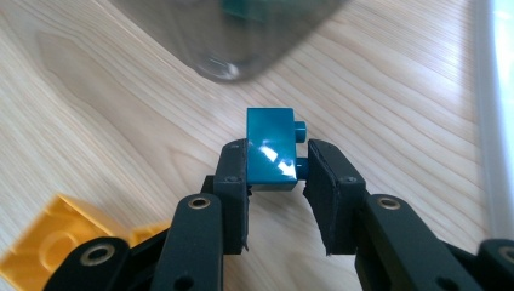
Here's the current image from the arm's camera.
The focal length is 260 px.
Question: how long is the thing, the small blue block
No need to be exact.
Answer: Maybe 3 centimetres.

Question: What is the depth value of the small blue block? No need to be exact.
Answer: Looks like 9 centimetres.

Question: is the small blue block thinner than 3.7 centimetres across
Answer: yes

